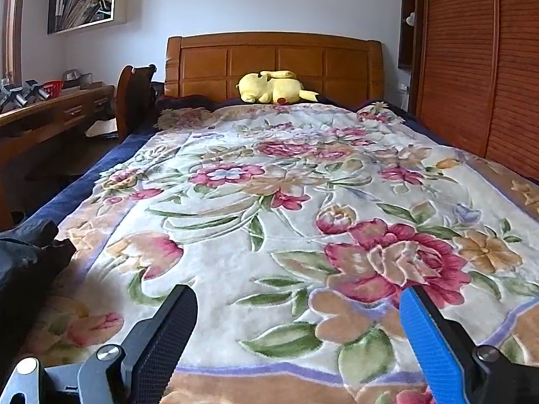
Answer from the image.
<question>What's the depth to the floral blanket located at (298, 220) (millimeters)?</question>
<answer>Looks like 666 millimeters.</answer>
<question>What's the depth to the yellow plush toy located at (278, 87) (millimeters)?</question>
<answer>Looks like 1778 millimeters.</answer>
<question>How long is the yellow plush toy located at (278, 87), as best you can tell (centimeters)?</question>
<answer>39.7 centimeters or so.</answer>
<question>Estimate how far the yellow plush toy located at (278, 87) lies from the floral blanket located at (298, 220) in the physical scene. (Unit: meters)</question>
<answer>Close to 1.349 meters.</answer>
